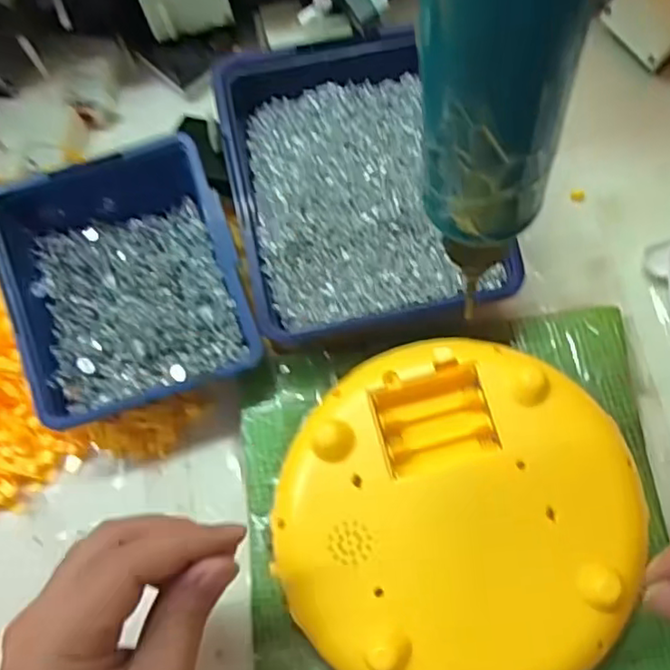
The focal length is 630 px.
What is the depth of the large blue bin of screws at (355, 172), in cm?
35.9
